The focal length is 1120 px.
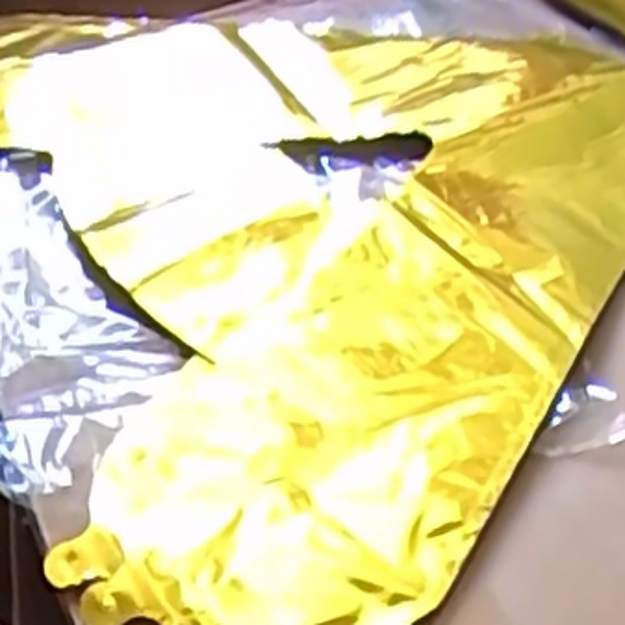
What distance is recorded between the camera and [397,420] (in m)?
0.395

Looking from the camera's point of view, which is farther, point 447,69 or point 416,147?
point 447,69

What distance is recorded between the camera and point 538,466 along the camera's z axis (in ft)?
1.269

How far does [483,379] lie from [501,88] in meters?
0.211

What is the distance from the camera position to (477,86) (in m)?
0.562

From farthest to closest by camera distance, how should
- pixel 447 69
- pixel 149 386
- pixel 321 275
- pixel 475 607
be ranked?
pixel 447 69 → pixel 321 275 → pixel 149 386 → pixel 475 607

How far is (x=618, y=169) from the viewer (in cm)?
52.0

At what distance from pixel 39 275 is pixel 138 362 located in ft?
0.206

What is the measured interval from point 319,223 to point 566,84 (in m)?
0.174

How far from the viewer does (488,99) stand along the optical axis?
0.554 metres

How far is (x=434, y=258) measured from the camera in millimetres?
454

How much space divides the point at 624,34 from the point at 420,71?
13.4 cm

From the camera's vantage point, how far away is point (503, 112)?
546 mm

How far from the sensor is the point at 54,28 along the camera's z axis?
0.602 meters

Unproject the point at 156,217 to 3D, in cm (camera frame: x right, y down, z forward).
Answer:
(-6.4, -3.9, 46.5)

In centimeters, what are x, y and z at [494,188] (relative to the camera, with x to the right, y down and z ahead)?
(7.9, -5.4, 48.8)

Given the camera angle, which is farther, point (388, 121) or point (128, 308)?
point (388, 121)

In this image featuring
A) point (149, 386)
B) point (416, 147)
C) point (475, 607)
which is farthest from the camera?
point (416, 147)

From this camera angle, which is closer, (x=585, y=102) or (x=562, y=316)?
(x=562, y=316)

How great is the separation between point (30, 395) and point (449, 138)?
0.232 m

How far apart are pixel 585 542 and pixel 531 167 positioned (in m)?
0.203

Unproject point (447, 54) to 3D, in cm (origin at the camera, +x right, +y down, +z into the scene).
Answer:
(7.1, -13.5, 59.4)

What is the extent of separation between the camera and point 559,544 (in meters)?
0.362
